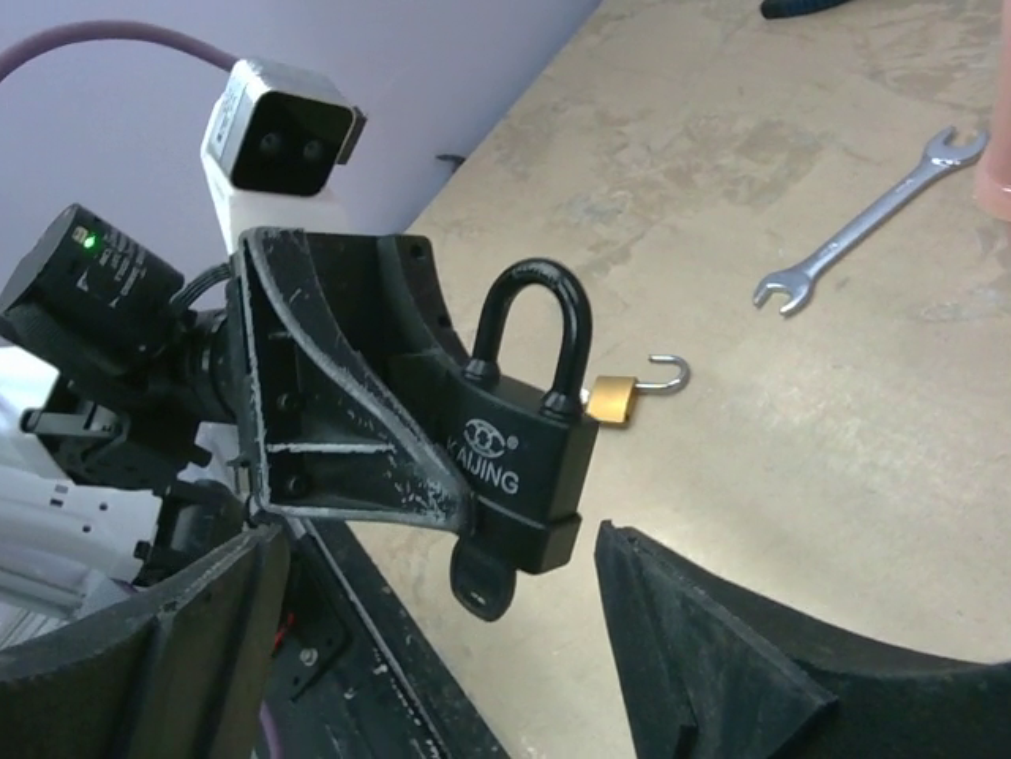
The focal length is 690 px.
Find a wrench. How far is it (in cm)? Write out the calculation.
Pixel: (948, 157)
Opposite edges: (782, 293), (961, 145)
Span in the image = √((961 − 782)² + (293 − 145)²) = 232 px
Physical span ≈ 14.5 cm
Depth = focal length × physical span ÷ span in the image = 690 × 14.5 ÷ 232 = 43.1 cm
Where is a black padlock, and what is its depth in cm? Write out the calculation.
Pixel: (520, 434)
Opposite edges: (513, 265), (526, 571)
Span in the image = √((526 − 513)² + (571 − 265)²) = 306 px
Physical span ≈ 9.0 cm
Depth = focal length × physical span ÷ span in the image = 690 × 9.0 ÷ 306 = 20.3 cm
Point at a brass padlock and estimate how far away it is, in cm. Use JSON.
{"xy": [613, 391], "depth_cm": 49.8}
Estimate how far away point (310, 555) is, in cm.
61.2
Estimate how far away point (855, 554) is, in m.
0.366
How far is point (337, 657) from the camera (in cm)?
53.6
